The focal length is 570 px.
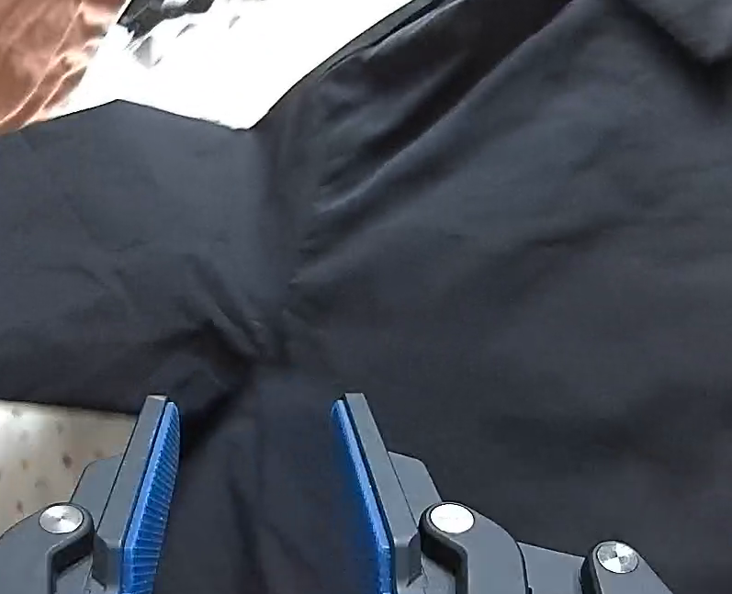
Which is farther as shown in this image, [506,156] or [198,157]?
[198,157]

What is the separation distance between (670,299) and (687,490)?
0.184 ft

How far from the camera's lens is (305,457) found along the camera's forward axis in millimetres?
181

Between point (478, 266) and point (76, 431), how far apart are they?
20.7cm

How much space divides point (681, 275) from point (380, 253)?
10.7 cm

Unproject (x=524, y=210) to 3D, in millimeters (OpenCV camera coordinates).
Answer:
(56, -29, 190)

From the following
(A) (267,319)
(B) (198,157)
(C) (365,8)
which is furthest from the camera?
(C) (365,8)

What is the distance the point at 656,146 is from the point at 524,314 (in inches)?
3.06

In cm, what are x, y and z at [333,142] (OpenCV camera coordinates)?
(-1.3, -6.9, 24.9)

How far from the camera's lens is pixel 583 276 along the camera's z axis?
17.1cm

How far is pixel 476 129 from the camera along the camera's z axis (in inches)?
8.41

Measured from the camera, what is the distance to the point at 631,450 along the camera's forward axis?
14.1cm

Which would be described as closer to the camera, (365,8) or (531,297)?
(531,297)

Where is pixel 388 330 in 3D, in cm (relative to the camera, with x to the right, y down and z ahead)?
(0.8, 1.1, 19.2)

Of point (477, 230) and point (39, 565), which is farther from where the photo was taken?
point (477, 230)

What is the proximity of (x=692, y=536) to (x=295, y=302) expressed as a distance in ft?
0.52

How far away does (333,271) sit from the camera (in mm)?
211

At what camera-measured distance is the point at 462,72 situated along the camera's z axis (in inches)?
9.11

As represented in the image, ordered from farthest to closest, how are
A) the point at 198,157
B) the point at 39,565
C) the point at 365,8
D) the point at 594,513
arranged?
the point at 365,8 > the point at 198,157 > the point at 594,513 > the point at 39,565

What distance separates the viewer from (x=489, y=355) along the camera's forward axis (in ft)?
0.57

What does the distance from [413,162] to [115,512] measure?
17.8 centimetres

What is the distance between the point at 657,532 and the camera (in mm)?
127

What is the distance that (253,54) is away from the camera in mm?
345
